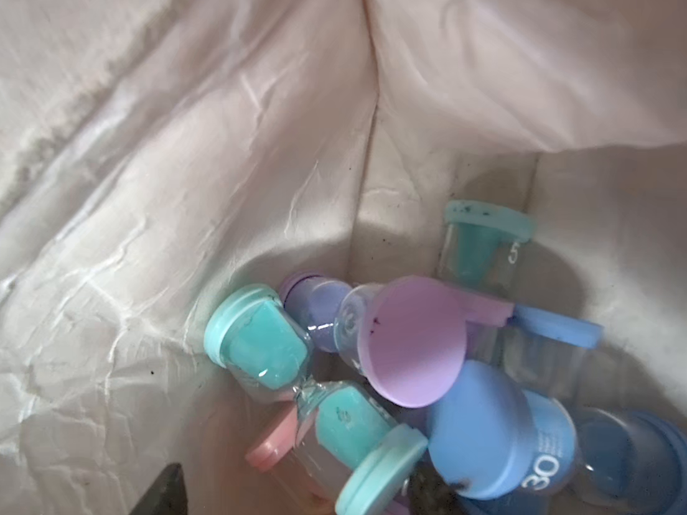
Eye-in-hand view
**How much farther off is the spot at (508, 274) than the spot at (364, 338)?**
8.4 cm

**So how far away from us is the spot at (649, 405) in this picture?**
19.7 cm

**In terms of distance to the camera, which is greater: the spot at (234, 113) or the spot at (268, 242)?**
the spot at (268, 242)

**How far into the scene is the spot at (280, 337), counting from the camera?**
18.0 cm

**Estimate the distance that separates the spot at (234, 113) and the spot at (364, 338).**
8.2 cm

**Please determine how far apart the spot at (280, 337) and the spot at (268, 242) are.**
3.9 cm

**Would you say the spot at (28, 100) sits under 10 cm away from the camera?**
yes

